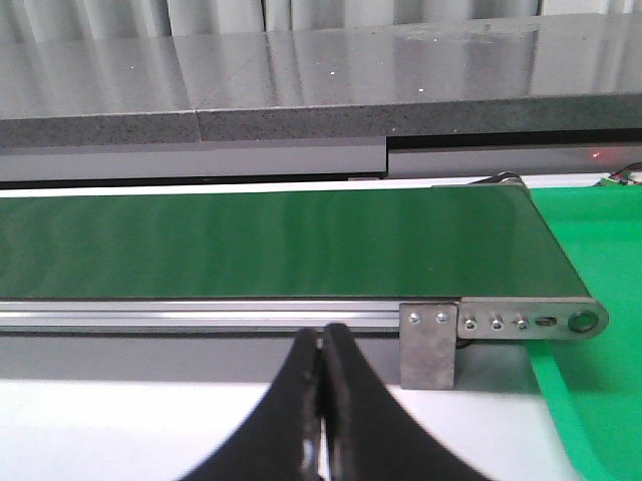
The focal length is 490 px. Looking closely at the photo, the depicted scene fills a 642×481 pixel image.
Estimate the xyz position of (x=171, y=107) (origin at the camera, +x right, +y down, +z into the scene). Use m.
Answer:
(-0.176, -0.145, 0.594)

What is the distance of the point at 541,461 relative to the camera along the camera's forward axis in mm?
272

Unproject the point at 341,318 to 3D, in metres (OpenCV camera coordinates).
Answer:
(0.015, 0.055, 0.301)

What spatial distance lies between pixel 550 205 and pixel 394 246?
0.218m

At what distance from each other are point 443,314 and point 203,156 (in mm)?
409

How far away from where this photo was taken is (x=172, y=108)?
58.9 centimetres

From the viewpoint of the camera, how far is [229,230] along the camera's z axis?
0.379m

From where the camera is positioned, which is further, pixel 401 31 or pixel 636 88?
pixel 401 31

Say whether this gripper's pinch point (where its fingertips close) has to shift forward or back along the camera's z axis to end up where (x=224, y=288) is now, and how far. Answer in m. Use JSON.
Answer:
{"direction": "forward", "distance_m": 0.198}

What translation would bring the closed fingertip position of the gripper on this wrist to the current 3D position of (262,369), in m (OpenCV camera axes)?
(-0.042, 0.067, 0.231)

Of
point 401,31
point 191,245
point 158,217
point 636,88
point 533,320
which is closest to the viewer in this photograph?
point 533,320

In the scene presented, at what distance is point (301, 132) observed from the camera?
0.575 meters

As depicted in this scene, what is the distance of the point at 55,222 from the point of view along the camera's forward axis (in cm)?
41.0

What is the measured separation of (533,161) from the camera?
585 millimetres

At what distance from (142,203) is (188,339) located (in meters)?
0.128

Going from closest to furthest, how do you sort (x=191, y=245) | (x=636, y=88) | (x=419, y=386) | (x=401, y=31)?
(x=419, y=386), (x=191, y=245), (x=636, y=88), (x=401, y=31)

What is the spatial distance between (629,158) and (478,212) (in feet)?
1.026

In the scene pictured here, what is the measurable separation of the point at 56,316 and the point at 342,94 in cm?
40.6

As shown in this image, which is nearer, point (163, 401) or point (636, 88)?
point (163, 401)

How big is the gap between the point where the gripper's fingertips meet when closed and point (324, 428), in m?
0.023

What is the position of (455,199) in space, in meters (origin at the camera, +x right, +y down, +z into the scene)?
(0.111, -0.023, 0.399)

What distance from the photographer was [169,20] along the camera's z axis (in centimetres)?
118.3

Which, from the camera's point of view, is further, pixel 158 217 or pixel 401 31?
pixel 401 31

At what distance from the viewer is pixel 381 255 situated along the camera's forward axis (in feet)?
1.103

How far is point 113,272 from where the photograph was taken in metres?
0.339

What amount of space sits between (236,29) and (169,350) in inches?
37.93

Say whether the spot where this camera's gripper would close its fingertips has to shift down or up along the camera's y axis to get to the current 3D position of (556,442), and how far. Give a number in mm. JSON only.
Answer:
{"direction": "down", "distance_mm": 89}
